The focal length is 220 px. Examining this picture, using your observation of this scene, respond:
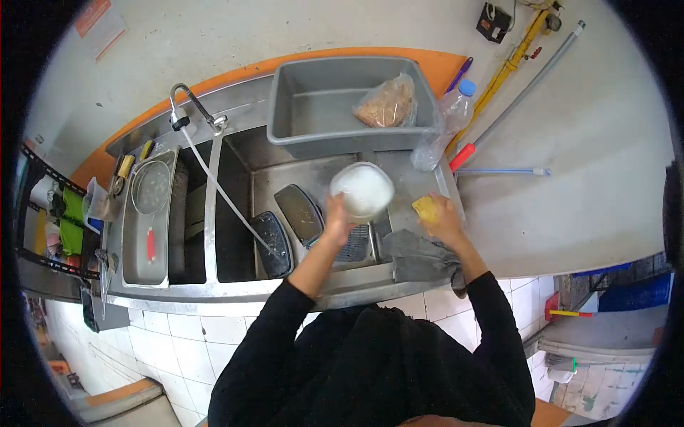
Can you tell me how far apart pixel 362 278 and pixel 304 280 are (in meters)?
0.191

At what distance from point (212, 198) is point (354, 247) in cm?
55.0

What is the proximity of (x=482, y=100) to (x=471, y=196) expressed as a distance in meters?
0.551

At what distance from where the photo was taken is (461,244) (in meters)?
0.422

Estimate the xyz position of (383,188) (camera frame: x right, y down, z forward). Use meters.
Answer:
(0.088, -0.062, 0.514)

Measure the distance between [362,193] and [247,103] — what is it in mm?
565

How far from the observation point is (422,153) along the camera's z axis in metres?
0.551

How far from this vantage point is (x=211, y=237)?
54.8cm

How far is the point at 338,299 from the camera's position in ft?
1.650

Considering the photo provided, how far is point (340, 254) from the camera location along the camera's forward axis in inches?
33.61

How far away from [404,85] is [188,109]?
2.541ft

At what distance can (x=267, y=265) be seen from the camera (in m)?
0.767

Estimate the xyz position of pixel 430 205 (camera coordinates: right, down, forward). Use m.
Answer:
(0.224, -0.026, 0.557)

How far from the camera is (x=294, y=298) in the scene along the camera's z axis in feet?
1.314

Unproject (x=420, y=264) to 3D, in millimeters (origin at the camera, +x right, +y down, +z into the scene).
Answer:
(187, 125, 526)

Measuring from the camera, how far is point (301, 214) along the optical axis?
33.33 inches

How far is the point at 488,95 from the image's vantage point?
1.999 feet
